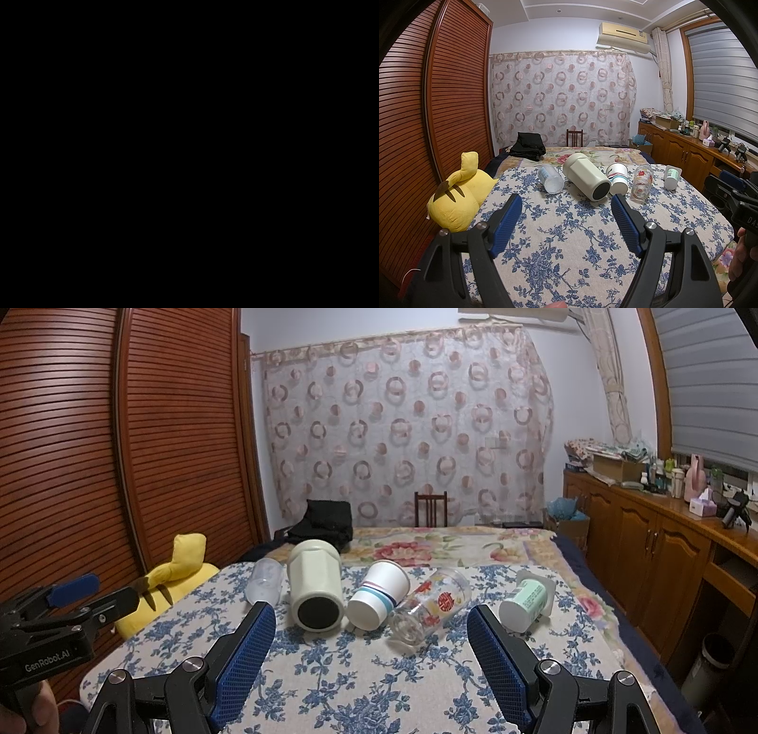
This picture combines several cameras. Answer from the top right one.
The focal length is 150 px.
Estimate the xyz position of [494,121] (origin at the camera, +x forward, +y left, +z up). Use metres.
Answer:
(2.058, 1.165, 0.579)

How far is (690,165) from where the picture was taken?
1.11m

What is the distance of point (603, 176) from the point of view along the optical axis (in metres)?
0.34

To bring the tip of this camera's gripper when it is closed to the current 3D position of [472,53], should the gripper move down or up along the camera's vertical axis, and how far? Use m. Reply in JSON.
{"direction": "up", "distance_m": 0.835}

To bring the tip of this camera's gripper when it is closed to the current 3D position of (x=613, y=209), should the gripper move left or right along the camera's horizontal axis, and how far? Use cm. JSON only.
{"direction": "right", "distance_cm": 3.8}

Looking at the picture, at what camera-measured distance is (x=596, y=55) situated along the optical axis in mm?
1789

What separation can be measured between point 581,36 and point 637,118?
5.360 feet

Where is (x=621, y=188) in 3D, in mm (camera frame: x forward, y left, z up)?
(359, -142, -81)

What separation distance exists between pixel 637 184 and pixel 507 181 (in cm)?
39.0

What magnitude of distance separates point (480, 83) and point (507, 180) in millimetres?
1027

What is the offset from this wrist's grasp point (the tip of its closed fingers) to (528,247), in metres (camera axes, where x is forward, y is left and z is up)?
(0.094, 0.072, -0.131)

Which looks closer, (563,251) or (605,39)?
(563,251)

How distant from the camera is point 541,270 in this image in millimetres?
181

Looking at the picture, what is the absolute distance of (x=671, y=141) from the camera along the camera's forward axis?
143.3 cm

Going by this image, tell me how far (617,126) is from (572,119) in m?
0.73

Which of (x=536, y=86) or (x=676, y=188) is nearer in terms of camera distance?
(x=676, y=188)

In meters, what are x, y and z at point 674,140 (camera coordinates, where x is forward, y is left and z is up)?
(1.366, -1.263, 0.200)

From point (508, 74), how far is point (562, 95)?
89.9 centimetres

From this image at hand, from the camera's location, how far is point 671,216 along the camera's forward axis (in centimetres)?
27.2

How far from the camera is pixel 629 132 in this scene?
2.23 meters

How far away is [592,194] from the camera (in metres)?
0.33

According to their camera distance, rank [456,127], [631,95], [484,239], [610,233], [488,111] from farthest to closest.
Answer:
[631,95], [488,111], [456,127], [610,233], [484,239]

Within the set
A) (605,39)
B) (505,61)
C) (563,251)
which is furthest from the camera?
(505,61)

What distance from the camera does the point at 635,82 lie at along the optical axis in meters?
1.94

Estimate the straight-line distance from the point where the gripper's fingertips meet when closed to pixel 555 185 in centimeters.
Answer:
26.1

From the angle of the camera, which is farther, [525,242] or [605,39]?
[605,39]

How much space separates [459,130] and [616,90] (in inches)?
82.52
